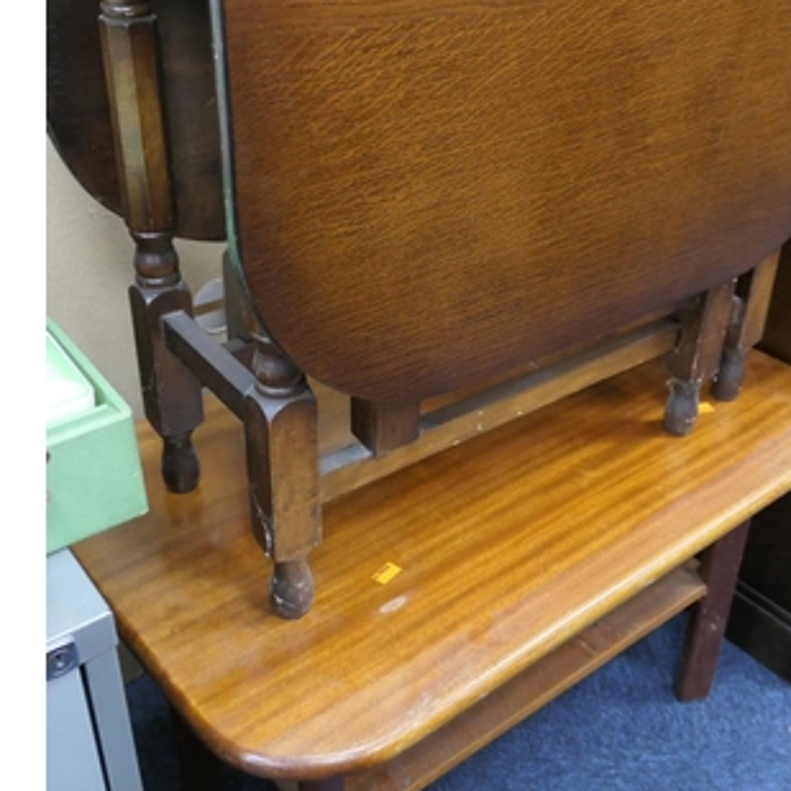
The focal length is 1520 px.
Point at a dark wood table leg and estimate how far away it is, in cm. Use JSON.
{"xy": [710, 615], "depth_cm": 233.6}
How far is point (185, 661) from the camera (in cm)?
167.6
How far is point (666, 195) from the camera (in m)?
1.756
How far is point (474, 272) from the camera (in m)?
1.616
